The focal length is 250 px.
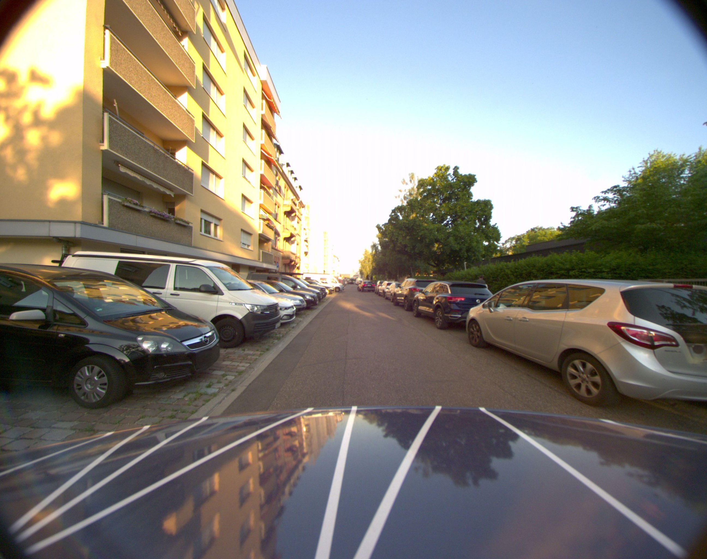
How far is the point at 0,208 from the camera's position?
7.75 m

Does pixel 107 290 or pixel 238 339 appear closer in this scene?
pixel 107 290

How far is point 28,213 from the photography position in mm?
7761

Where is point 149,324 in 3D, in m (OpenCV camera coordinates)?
(-3.09, 0.63, 3.74)

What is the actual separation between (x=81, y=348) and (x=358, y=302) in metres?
16.2

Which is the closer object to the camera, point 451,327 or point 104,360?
point 104,360

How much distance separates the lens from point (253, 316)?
5.79 metres

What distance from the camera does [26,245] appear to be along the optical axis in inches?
310

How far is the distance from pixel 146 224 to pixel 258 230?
13.0 m

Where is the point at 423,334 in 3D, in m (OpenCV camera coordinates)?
(2.11, 1.60, 7.63)

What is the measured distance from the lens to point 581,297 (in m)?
3.39

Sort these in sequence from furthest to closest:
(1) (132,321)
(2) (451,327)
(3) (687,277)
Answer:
(3) (687,277)
(2) (451,327)
(1) (132,321)

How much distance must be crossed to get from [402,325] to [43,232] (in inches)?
443

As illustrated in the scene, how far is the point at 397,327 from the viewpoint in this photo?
8.79 m

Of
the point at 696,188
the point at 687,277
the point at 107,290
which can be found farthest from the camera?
the point at 696,188

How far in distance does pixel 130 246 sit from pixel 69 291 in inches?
272

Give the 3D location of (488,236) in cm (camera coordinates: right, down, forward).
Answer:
(1367, -469, 2537)

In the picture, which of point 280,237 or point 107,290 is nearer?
point 107,290

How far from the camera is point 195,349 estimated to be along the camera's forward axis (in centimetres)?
362

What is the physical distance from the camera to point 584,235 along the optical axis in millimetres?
11226

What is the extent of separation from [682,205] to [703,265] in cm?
279

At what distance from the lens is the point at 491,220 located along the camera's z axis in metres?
23.2

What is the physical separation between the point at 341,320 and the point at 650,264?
11.0m
